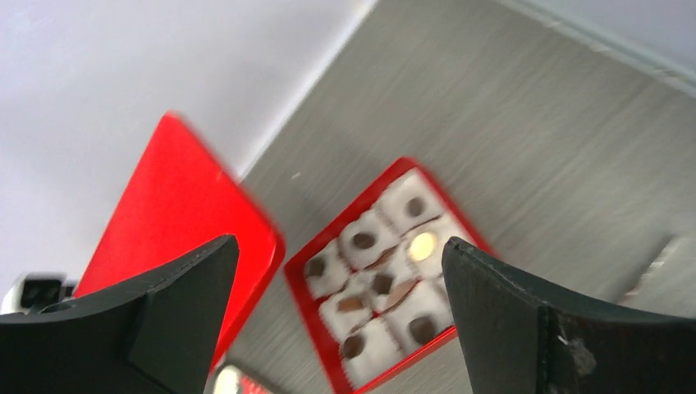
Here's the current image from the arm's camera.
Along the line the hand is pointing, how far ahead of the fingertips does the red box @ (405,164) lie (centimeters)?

25.6

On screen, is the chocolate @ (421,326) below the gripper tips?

yes

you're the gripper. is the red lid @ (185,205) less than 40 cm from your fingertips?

yes

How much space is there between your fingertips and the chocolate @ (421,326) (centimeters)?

31.8

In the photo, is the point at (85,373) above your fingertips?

no

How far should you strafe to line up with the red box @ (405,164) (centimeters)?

right: 8.5

